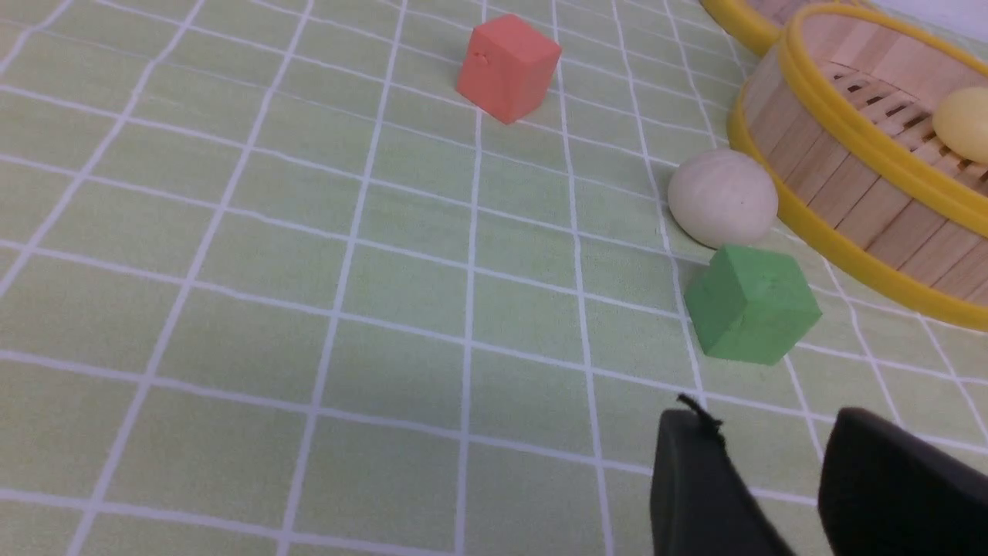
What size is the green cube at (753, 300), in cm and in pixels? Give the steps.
Actual size ≈ 5.5 cm
Opposite edges: (704, 352), (793, 259)
Size in the image = sqrt((793 - 704)^2 + (352 - 259)^2) = 129 px
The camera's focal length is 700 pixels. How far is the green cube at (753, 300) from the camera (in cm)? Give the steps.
Distance from the camera = focal length * actual size / size in the image = 700 * 5.5 / 129 = 29.8 cm
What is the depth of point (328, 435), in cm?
21.6
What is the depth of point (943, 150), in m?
0.45
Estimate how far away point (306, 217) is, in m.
0.27
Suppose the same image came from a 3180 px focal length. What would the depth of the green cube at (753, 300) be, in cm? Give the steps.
Distance from the camera = focal length * actual size / size in the image = 3180 * 5.5 / 129 = 135.6 cm
